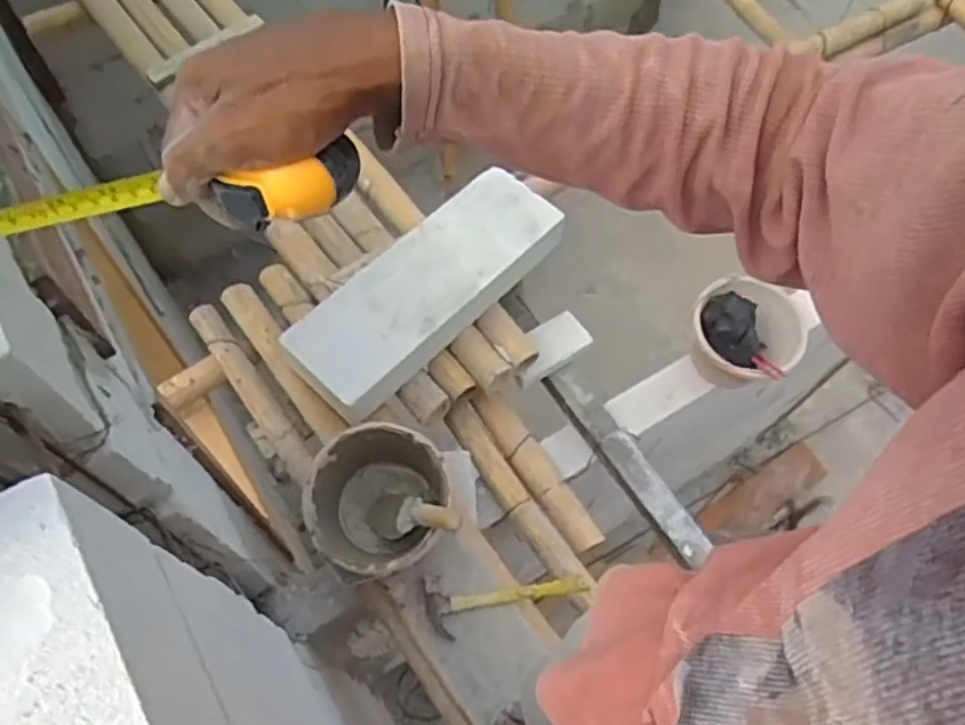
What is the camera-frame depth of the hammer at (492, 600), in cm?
129.0
